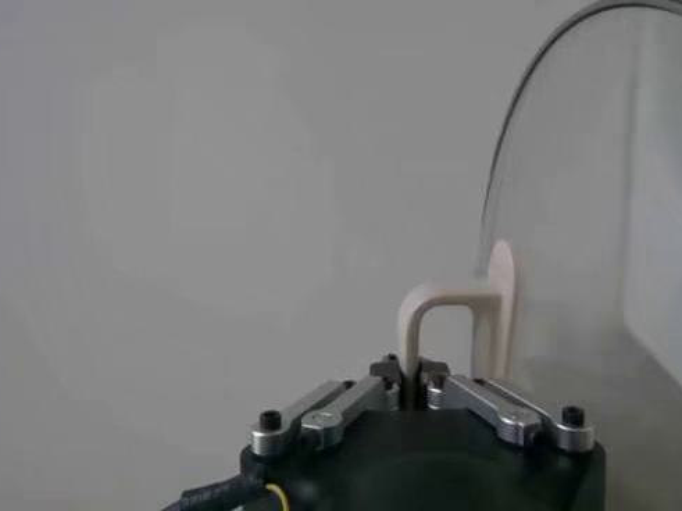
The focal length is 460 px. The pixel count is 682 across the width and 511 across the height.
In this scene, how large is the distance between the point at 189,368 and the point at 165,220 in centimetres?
24.6

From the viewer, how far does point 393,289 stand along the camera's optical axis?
0.670 m

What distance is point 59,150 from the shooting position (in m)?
0.699

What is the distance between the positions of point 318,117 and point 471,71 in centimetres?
20.6

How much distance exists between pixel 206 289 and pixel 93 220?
0.194 meters

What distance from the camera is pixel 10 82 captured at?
680mm

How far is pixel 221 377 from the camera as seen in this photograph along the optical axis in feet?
2.494

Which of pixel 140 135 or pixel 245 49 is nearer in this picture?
pixel 245 49

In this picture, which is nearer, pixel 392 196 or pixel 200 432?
pixel 392 196

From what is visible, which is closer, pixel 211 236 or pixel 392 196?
pixel 392 196

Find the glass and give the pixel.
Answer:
[657,208]

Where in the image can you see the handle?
(452, 293)

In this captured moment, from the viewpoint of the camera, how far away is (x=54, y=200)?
2.351ft

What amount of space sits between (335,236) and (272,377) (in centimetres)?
25.9

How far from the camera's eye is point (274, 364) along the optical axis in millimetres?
739

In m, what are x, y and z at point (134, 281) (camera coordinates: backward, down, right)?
(-0.733, 0.040, -0.317)

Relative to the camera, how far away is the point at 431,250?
2.112 feet

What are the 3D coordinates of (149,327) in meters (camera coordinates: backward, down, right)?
(-0.752, 0.114, -0.303)

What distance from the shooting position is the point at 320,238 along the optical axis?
0.664 metres
